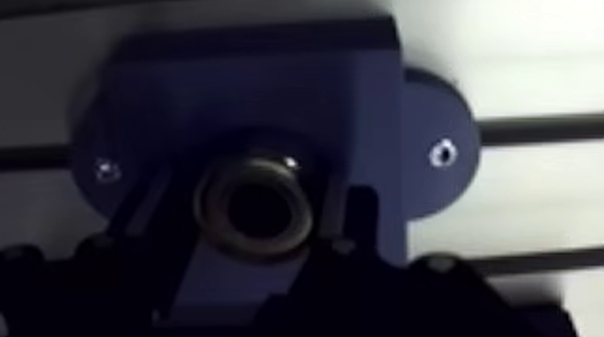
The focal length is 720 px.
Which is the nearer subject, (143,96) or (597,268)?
(143,96)

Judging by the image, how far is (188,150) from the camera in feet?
0.602

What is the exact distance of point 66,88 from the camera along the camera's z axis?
0.204 metres

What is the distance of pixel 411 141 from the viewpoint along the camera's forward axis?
0.195 meters

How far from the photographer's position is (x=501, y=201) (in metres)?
0.216

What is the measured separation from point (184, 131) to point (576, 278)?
0.459ft

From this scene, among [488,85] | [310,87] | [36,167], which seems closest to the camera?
[310,87]

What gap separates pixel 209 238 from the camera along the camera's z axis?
0.185 metres

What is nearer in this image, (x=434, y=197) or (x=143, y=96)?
(x=143, y=96)

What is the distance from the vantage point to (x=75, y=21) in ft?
0.635

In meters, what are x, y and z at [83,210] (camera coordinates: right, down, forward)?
(-0.071, 0.014, 0.225)

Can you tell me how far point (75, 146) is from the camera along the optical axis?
203 millimetres

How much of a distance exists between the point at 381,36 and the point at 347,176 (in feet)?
0.121

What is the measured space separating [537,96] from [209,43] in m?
0.093

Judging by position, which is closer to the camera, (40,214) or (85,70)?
(85,70)

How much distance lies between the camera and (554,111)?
0.199m

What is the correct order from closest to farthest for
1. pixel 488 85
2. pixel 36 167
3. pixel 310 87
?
pixel 310 87 → pixel 488 85 → pixel 36 167

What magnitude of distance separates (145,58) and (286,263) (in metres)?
0.063

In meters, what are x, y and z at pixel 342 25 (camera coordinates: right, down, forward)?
(0.010, -0.037, 0.183)

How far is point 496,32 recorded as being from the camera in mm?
189

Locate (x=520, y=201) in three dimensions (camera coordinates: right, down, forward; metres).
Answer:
(0.067, 0.011, 0.215)

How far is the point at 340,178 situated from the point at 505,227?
0.067 meters

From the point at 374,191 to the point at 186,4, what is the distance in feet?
0.234
